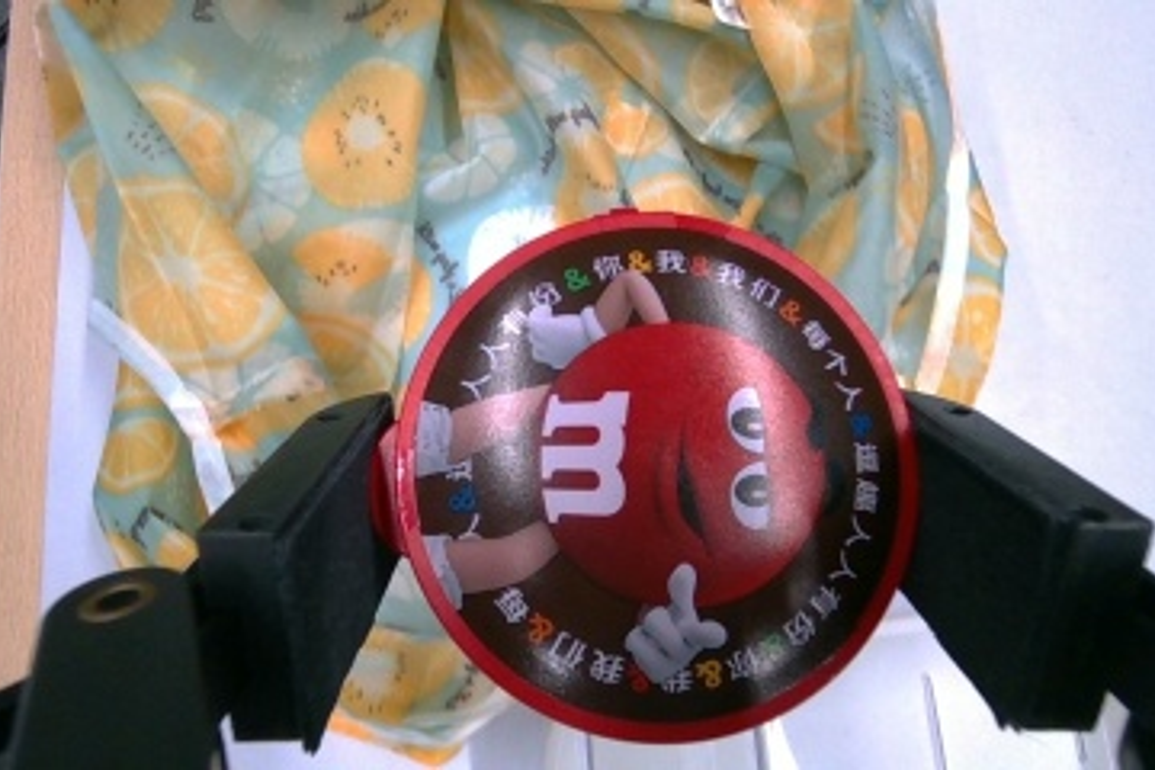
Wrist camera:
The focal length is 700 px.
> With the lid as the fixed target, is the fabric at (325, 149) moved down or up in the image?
down
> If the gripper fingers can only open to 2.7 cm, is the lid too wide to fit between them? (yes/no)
Yes.
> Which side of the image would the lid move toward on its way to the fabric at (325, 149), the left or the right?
left
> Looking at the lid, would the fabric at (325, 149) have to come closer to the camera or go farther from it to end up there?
closer
